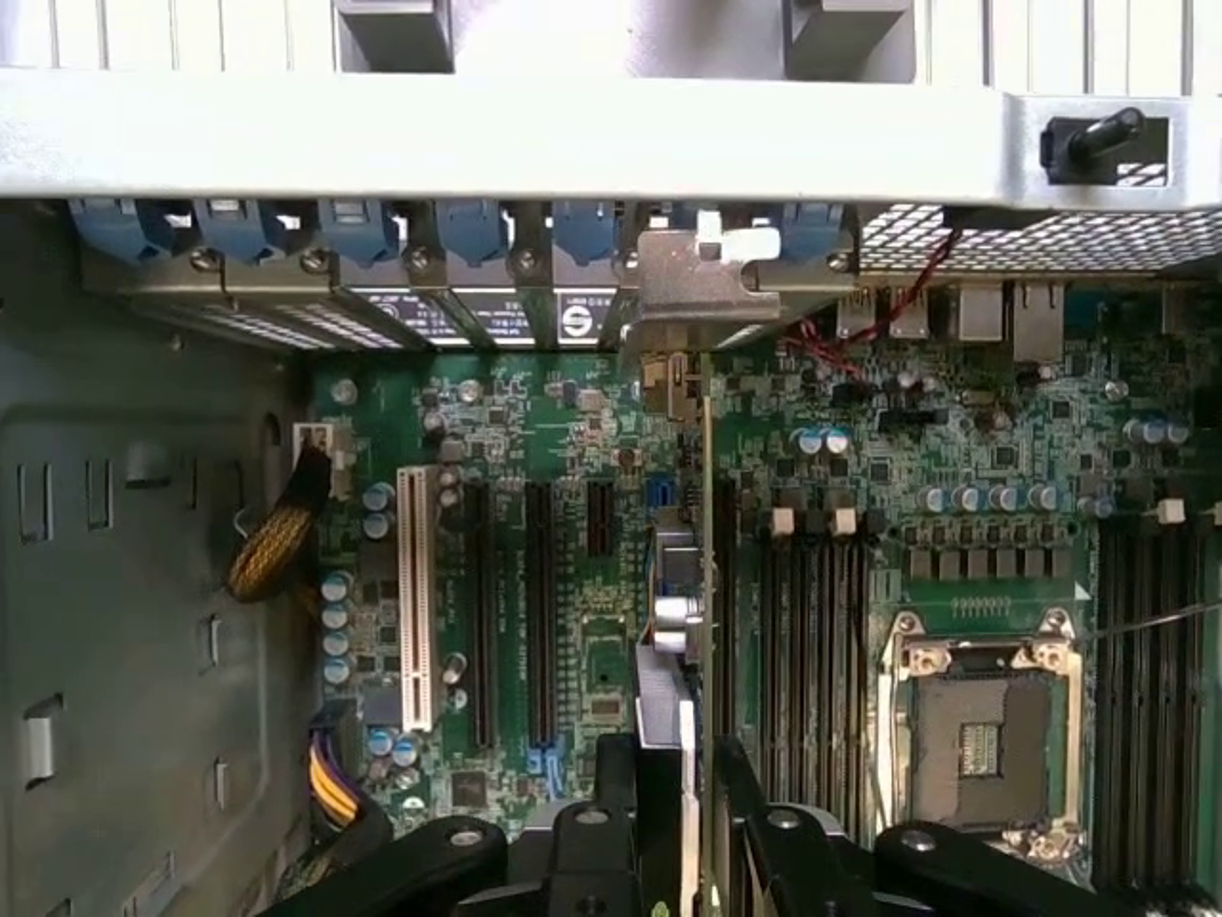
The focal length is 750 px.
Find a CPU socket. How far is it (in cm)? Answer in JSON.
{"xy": [974, 736], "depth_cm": 26.8}
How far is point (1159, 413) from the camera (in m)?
0.269
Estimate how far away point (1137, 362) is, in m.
0.267
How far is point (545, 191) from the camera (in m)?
0.103
